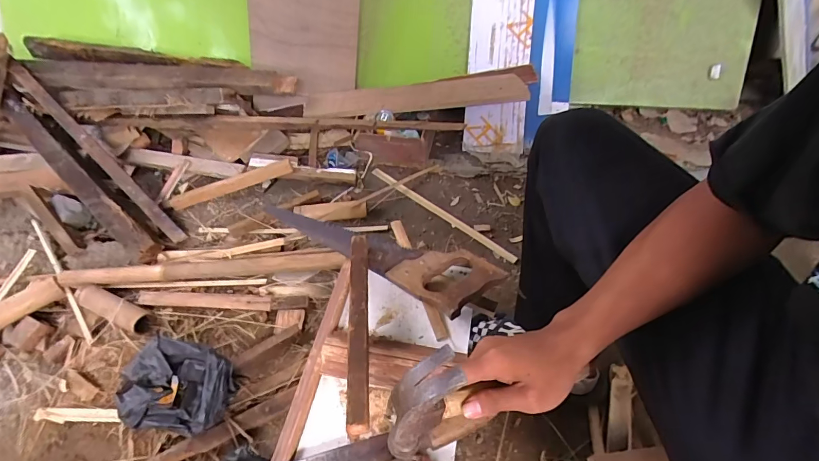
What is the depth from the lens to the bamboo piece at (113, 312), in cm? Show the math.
Edge pixels: (75, 290), (152, 328)
Physical size across the view: about 18.7 cm
Size in pixels = sqrt((152 - 75)^2 + (328 - 290)^2) = 86 px
Focal length: about 400 px
Depth = focal length * physical size / size in pixels = 400 * 18.7 / 86 = 87.0 cm
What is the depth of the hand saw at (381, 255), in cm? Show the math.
Edge pixels: (265, 206), (458, 315)
Physical size across the view: about 33.6 cm
Size in pixels = sqrt((458 - 265)^2 + (315 - 206)^2) = 222 px
Depth = focal length * physical size / size in pixels = 400 * 33.6 / 222 = 60.5 cm
